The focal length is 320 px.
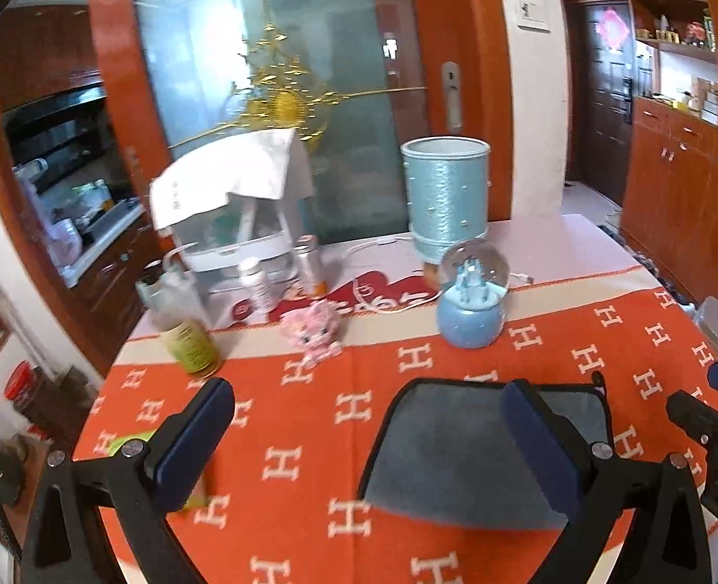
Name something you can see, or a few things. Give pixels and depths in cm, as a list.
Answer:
- yellow-labelled bottle (190, 344): 42.6 cm
- pink toy (312, 331): 44.1 cm
- orange H-patterned table cloth (315, 406): 41.0 cm
- blue snow globe (473, 305): 40.5 cm
- teal cylinder (444, 203): 43.8 cm

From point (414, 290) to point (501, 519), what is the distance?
40.4 cm

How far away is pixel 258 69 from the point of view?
531mm

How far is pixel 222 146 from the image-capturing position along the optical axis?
0.505 meters

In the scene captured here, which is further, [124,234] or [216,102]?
[124,234]

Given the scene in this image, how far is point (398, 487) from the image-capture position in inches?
11.69

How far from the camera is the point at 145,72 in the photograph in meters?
0.475

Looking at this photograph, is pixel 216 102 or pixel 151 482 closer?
pixel 151 482

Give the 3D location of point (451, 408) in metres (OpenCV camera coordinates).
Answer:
(0.114, 0.143, 0.364)

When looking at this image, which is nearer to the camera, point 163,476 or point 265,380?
point 163,476

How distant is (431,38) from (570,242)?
21.00 inches

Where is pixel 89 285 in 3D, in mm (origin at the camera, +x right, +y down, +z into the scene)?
(-1231, -26, 1074)

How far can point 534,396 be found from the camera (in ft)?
0.302

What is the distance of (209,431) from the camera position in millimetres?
90

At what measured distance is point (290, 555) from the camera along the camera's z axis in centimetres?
25.1

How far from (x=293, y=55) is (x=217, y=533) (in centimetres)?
81.1

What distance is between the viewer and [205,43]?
475mm

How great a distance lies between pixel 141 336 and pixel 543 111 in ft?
3.412
